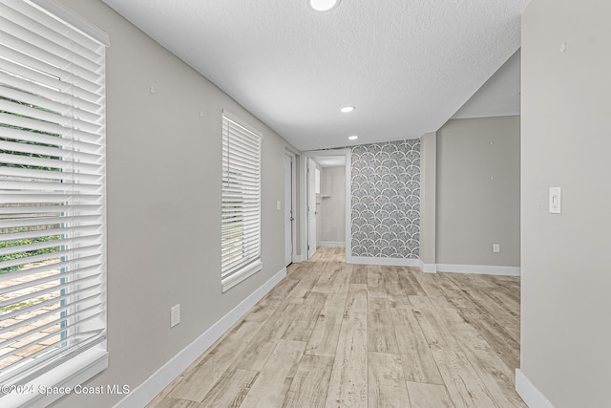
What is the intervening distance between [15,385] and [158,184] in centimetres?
107

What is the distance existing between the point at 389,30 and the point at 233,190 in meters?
1.86

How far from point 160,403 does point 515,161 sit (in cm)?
530

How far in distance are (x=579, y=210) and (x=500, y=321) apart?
6.73ft

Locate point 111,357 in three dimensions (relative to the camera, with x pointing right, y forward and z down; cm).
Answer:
(-96, 144, 76)

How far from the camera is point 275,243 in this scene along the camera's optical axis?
4059 mm

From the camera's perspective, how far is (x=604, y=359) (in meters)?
1.08

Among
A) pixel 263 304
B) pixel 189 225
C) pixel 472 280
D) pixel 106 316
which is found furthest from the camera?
pixel 472 280

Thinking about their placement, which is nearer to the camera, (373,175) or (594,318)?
(594,318)

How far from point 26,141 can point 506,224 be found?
5501 mm

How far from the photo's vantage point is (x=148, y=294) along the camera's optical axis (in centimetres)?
169

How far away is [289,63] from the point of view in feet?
6.75

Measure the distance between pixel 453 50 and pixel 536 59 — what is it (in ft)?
1.87

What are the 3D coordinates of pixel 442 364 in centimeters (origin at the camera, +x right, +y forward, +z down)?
(97, 206, 113)

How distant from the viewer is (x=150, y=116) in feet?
5.58

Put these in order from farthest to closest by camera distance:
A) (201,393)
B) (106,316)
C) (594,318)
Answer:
(201,393) > (106,316) > (594,318)

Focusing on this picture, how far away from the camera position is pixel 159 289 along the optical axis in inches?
70.4

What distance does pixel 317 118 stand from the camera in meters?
3.40

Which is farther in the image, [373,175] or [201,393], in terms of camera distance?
[373,175]

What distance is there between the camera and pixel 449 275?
14.9 ft

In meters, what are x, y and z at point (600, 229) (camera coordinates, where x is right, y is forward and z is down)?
(1.12, 1.11, 0.10)

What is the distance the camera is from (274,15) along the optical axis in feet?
5.00

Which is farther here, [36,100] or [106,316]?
[106,316]
